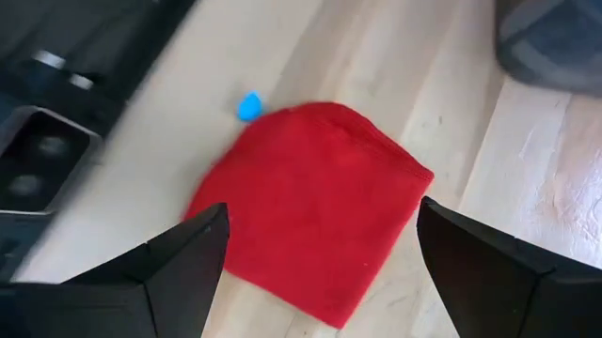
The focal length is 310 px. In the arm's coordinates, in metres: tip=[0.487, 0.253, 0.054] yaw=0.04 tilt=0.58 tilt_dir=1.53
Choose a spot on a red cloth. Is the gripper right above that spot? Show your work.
Red cloth: at (315, 207)
Spot straight below the gripper: (314, 224)
Offset right in the image: about 0.000 m
Offset up in the image: about 0.009 m
Image right, in the arm's axes = (cos(yaw), sin(yaw)) = (cos(0.04), sin(0.04)) = (0.999, 0.040)
Image up, in the arm's axes = (-sin(yaw), cos(yaw)) = (-0.040, 0.999)
Move = offset right * image right + offset up * image up = 0.000 * (0.999, 0.040) + 0.009 * (-0.040, 0.999) = (0.000, 0.009) m
Goal = tip + move = (0.487, 0.253) + (0.000, 0.009) = (0.487, 0.262) m
Distance to move = sqrt(0.000^2 + 0.009^2) = 0.009 m
Lined up (within 0.02 m)? 0.009 < 0.02, so yes
